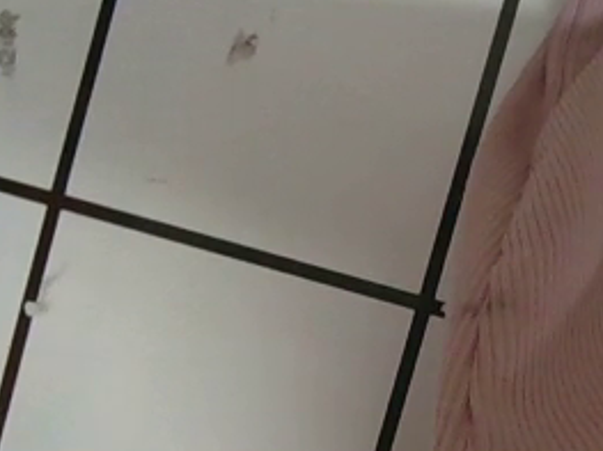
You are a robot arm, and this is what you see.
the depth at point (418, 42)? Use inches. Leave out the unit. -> 9.1
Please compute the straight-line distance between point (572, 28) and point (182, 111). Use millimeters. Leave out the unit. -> 99
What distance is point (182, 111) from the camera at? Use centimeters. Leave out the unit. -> 24.1
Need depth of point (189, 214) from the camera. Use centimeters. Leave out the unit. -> 23.8
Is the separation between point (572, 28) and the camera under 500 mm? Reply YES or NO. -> YES.
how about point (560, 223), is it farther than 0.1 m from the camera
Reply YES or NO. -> YES.
